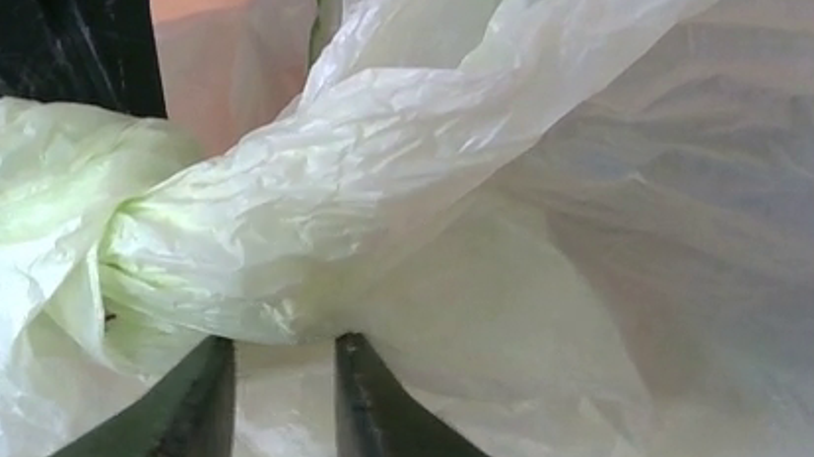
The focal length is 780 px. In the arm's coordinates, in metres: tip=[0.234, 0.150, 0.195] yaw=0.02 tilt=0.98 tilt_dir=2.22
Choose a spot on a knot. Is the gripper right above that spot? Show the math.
Knot: at (150, 262)
Where the gripper would land: (489, 287)
Error right in the image ≈ -0.008 m
Error up in the image ≈ 0.019 m
Image right, in the arm's axes = (cos(yaw), sin(yaw)) = (cos(0.02), sin(0.02)) = (1.000, 0.020)
Image up, in the arm's axes = (-sin(yaw), cos(yaw)) = (-0.020, 1.000)
Move = error right × image right + error up × image up = -0.008 × (1.000, 0.020) + 0.019 × (-0.020, 1.000) = (-0.008, 0.019) m
Target = tip + move = (0.234, 0.150) + (-0.008, 0.019) = (0.226, 0.169) m
Distance to move = √((-0.008)² + 0.019²) = 0.021 m
Lined up (within 0.02 m)? 0.021 ≥ 0.02, so no
